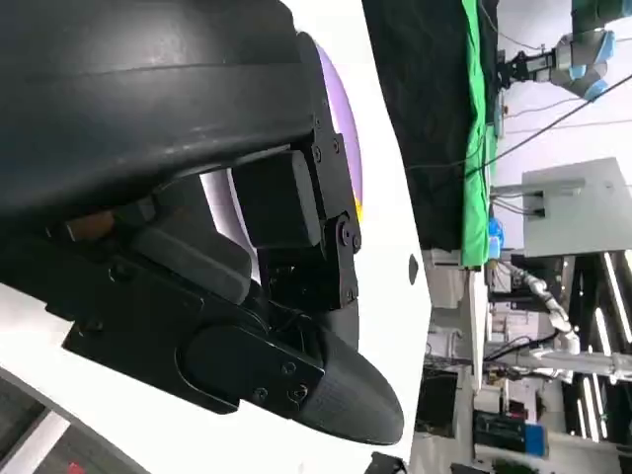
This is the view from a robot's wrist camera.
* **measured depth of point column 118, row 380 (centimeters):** 17
